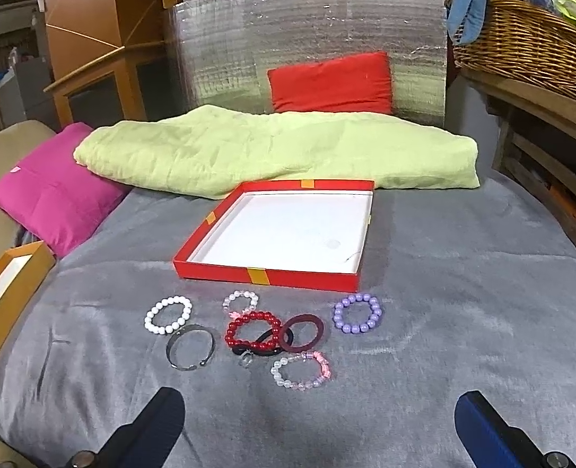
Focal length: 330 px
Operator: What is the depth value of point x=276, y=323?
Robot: 13.7 in
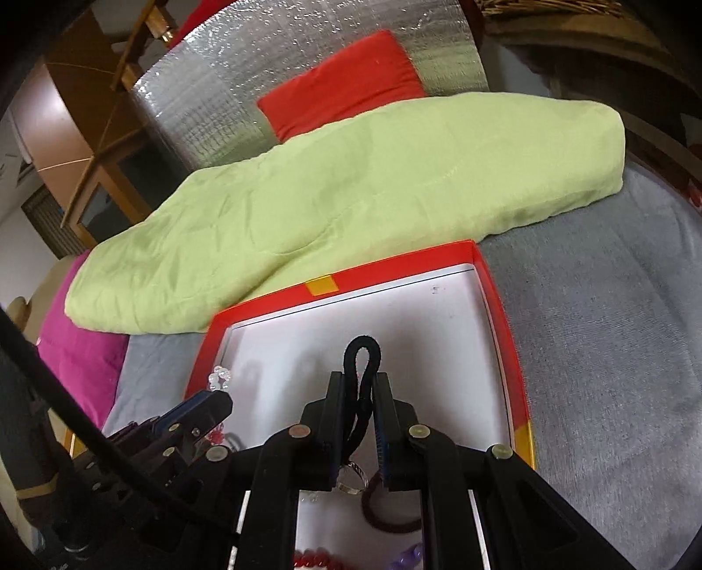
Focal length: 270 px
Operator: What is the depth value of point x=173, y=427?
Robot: 4.1 in
